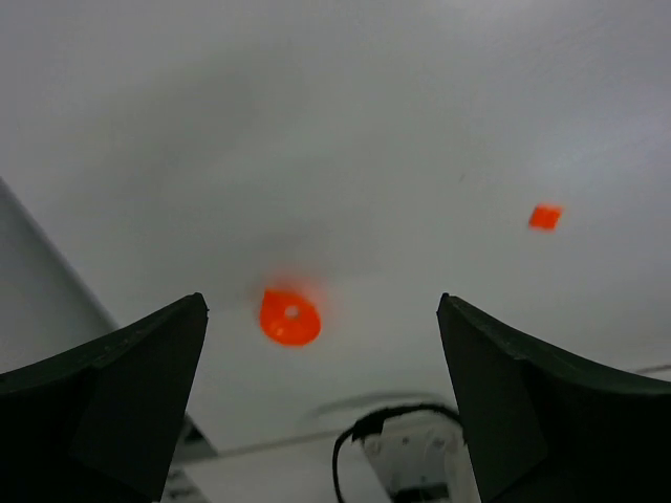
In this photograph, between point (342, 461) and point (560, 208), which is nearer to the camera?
point (560, 208)

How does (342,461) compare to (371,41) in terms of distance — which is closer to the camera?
(371,41)

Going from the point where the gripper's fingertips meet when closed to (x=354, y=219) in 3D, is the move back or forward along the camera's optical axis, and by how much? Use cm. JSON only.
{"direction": "forward", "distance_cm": 13.6}

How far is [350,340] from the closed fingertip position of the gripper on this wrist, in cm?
19.6

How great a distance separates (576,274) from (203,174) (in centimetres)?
27.0

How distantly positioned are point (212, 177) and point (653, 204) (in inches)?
11.41

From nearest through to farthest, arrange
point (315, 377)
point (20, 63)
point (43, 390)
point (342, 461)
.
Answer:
point (43, 390) < point (20, 63) < point (315, 377) < point (342, 461)

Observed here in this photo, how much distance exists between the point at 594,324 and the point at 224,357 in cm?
30.1

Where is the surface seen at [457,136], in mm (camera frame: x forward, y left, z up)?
(252, -73, 71)

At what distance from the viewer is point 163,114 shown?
260 millimetres

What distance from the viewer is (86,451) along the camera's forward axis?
0.08 m

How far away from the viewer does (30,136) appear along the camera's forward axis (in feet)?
0.90

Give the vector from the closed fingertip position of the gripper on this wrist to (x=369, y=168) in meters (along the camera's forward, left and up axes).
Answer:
(0.117, -0.026, 0.073)

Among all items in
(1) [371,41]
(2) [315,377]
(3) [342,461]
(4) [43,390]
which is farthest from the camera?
(3) [342,461]

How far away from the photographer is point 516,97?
0.24 metres

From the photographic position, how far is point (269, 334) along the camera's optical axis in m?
0.32

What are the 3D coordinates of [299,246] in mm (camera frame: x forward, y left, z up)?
(299, 29, 4)

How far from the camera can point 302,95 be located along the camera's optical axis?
0.814 feet

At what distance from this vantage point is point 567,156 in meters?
0.25

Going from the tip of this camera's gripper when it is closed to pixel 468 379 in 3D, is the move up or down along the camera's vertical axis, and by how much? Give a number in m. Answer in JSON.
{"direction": "down", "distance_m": 0.018}

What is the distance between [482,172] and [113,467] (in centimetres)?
24.4

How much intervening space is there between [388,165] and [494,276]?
0.11 m

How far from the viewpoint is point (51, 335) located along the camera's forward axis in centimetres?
36.5

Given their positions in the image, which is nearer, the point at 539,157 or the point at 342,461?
the point at 539,157

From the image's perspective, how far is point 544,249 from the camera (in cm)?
28.4

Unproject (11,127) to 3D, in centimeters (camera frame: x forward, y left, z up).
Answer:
(27.2, 21.9, 8.3)

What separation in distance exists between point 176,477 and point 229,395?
15.0 cm
